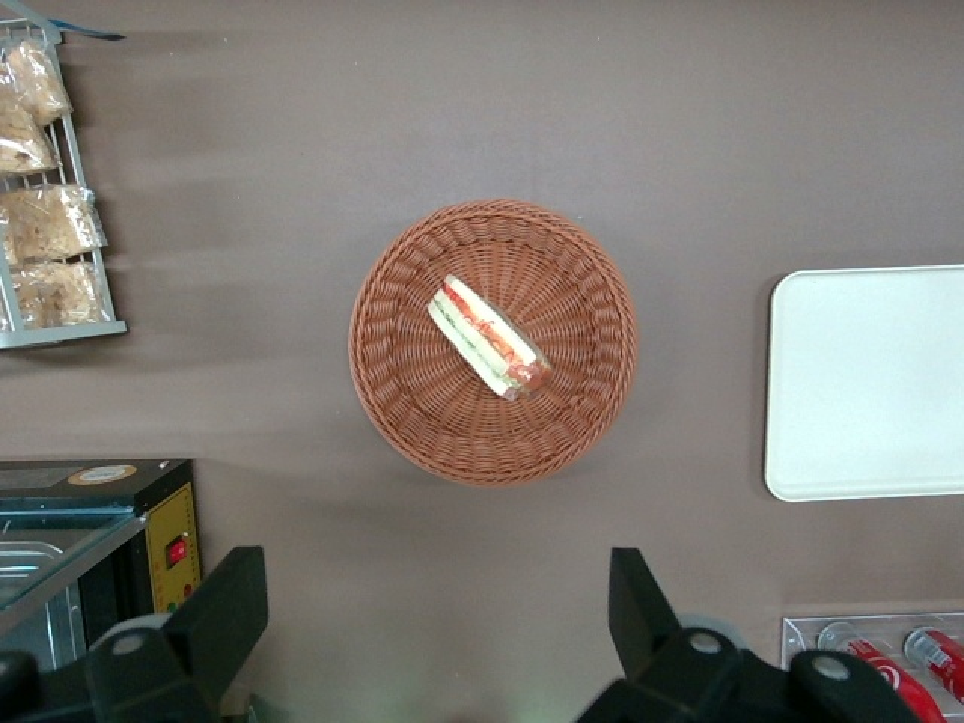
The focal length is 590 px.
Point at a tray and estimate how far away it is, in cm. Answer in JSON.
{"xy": [865, 399], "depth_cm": 63.7}
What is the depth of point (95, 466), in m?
0.607
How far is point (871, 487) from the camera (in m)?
0.653
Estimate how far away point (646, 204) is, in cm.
60.3
